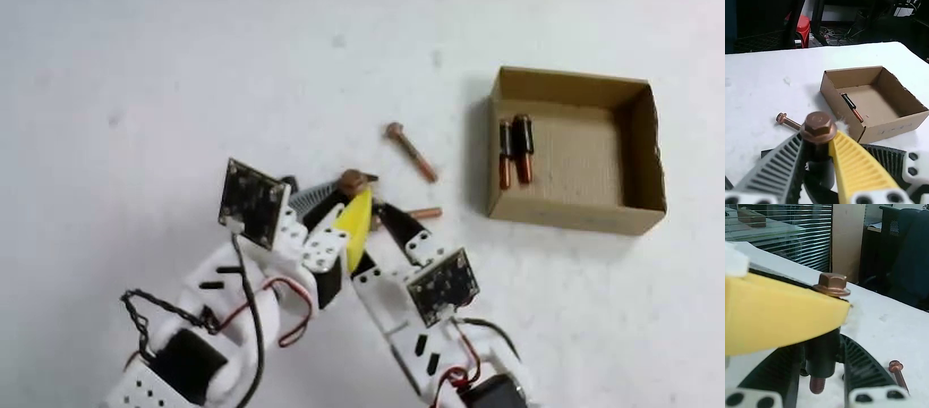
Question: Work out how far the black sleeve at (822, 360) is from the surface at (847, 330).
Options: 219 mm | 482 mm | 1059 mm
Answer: 219 mm

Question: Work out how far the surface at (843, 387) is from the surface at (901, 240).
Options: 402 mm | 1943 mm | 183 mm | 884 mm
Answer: 402 mm

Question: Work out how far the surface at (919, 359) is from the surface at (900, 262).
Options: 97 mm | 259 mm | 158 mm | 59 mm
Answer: 259 mm

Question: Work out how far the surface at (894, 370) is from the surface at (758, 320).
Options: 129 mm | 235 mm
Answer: 235 mm

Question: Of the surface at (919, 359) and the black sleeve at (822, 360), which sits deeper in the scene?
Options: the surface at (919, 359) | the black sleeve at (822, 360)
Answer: the surface at (919, 359)

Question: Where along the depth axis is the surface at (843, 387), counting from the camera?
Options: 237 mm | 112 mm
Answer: 237 mm

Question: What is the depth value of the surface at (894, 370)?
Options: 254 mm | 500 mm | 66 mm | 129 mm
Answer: 254 mm

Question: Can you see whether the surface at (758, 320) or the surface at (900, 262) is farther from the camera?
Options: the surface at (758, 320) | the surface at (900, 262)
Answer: the surface at (900, 262)

